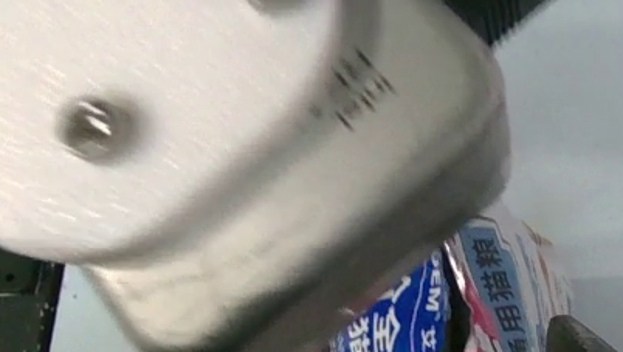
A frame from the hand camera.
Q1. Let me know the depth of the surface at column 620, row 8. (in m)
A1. 0.574m.

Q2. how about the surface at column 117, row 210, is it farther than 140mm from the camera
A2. No.

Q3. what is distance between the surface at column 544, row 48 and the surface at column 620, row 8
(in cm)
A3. 8.5cm.

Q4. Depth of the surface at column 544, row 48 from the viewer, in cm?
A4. 56.4cm.

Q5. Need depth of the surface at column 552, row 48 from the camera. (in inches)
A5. 22.2in.

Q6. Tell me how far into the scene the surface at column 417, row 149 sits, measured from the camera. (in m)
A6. 0.055m.

